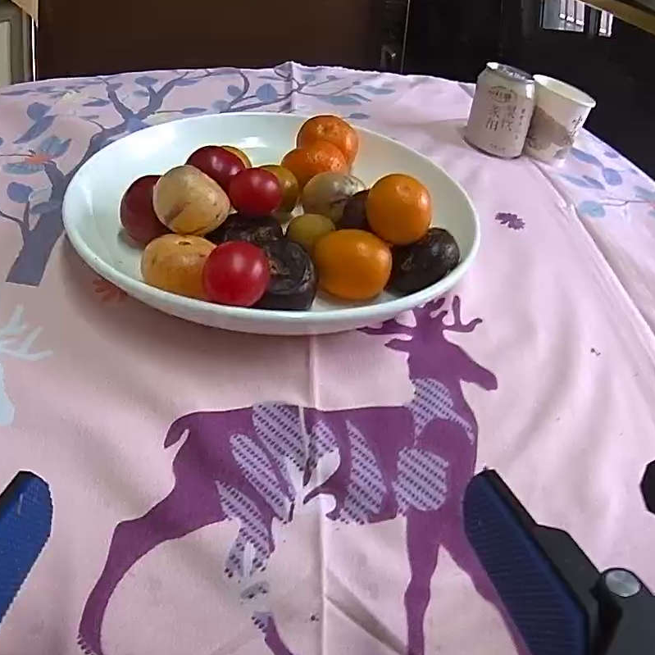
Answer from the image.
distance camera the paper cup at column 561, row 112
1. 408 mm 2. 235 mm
1.
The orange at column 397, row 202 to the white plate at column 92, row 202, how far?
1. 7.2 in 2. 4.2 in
1.
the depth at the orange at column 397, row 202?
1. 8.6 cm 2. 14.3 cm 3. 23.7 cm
3.
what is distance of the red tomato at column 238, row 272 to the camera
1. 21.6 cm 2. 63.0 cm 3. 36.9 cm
1.
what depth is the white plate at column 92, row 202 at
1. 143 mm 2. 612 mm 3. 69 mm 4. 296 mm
4.
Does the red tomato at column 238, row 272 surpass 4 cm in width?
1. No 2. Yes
1.
